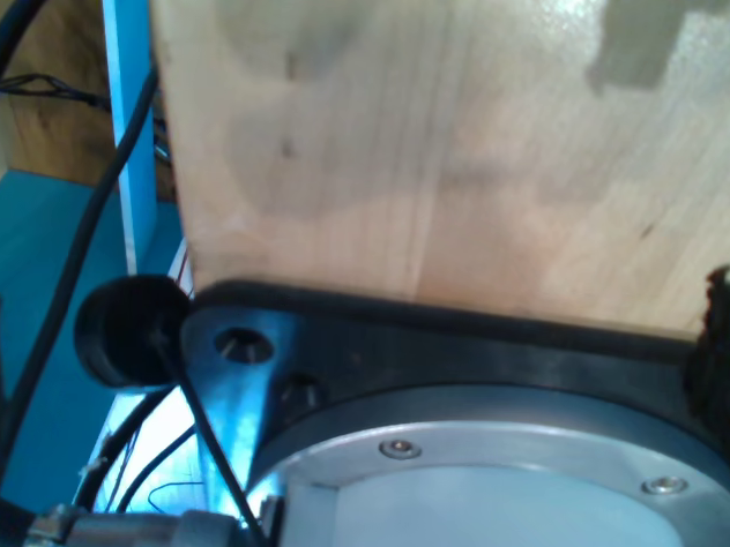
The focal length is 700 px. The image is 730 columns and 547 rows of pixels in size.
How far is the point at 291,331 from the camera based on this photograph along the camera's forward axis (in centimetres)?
12.9

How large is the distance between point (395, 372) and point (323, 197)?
1.64 inches

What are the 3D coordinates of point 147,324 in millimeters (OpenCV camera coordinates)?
(-43, 10, 140)

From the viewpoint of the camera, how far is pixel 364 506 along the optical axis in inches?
5.60

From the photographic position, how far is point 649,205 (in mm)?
107

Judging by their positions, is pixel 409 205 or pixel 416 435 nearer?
pixel 409 205

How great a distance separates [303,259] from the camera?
122 mm

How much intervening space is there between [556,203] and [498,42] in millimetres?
29

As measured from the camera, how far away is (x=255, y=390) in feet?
0.476

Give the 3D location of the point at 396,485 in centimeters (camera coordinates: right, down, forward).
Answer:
(0.6, 4.3, 14.2)

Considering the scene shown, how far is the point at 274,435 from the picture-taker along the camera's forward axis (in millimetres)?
152

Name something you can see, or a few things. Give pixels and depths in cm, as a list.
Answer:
- black base plate (457, 343): 12.8 cm
- wooden board (433, 147): 10.2 cm

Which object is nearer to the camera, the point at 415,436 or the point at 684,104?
the point at 684,104

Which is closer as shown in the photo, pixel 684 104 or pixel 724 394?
pixel 684 104

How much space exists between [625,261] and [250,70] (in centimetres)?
6.6

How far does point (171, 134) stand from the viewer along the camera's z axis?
0.345 ft

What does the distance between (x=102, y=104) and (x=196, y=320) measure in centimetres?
113.3

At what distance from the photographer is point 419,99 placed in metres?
0.097
